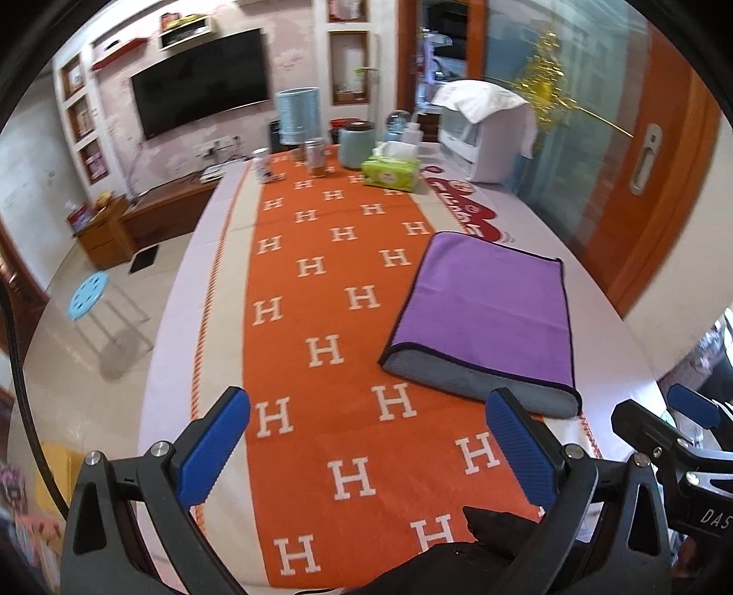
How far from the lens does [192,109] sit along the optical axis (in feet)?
4.605

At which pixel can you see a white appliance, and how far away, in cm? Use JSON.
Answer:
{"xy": [485, 132], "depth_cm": 56.6}

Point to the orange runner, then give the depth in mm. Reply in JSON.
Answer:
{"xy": [329, 293], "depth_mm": 440}

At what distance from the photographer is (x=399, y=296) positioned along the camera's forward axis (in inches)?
17.12

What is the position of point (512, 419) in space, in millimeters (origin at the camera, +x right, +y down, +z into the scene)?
(53, 39, 86)

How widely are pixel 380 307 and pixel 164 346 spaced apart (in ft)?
1.185

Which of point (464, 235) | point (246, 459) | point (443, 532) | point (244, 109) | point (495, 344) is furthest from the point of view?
point (244, 109)

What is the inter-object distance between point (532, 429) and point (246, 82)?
2317 millimetres

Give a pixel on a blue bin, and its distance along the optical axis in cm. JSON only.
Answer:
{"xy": [297, 114], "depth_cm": 68.4}

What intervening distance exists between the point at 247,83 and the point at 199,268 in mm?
1871

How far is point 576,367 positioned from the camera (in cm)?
34.2

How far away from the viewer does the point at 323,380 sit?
348 mm

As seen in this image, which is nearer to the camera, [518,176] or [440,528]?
[440,528]

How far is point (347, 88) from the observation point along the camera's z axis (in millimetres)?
1607

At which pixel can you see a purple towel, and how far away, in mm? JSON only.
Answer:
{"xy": [490, 306], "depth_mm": 414}

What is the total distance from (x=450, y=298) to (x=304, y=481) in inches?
12.92

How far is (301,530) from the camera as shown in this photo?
0.747 ft

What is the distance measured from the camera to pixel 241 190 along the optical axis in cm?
70.1

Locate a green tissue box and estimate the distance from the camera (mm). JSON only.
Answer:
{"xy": [391, 172], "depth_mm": 625}

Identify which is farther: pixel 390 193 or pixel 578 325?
pixel 390 193

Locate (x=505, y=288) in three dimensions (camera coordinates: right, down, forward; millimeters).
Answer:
(242, -38, 440)

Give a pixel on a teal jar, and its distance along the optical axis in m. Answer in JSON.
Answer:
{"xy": [355, 143], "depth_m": 0.680}

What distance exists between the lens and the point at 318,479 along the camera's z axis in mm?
267
